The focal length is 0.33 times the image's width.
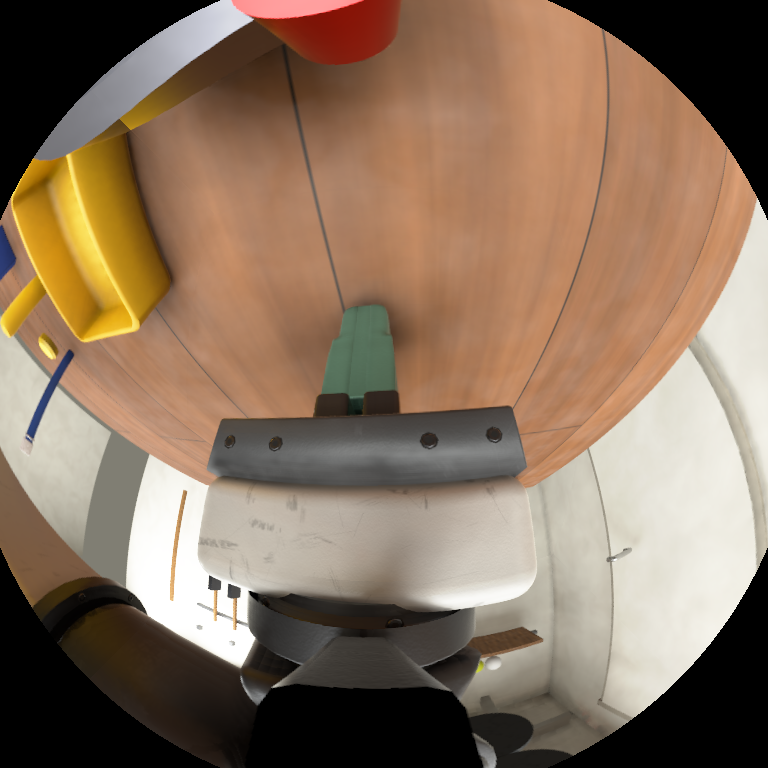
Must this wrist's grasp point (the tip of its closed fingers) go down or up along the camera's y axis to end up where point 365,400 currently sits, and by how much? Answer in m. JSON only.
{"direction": "down", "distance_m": 0.031}

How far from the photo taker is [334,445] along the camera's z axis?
0.07 m

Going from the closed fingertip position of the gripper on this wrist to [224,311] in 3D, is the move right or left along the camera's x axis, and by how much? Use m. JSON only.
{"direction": "left", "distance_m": 0.081}

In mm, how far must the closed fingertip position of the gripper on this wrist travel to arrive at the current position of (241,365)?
94

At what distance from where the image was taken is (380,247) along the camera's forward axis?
0.306 ft

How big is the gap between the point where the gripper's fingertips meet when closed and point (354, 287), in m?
0.03

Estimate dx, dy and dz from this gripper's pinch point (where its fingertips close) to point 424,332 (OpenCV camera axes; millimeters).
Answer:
(29, -2, 3)

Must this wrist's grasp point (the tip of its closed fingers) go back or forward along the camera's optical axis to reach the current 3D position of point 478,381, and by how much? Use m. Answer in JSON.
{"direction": "forward", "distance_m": 0.037}

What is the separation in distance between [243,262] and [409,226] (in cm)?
7.5

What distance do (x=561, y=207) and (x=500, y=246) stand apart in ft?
0.12

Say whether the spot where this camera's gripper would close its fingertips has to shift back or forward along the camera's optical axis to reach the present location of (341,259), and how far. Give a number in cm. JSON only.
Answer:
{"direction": "back", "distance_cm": 3.1}

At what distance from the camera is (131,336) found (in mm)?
121

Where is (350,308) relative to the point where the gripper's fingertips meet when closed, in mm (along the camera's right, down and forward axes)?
(-8, -9, -17)

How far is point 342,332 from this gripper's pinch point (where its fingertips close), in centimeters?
2.8

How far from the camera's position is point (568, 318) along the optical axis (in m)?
0.12

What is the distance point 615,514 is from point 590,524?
414 mm

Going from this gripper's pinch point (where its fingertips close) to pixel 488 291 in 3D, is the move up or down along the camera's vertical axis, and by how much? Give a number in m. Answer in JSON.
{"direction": "up", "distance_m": 0.019}

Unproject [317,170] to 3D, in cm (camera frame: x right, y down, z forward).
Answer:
(-2.4, -7.7, 6.5)

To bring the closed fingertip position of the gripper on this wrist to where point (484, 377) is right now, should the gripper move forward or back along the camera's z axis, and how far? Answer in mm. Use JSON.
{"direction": "forward", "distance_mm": 34}

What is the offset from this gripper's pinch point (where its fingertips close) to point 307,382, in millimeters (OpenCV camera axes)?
(-46, 25, 39)
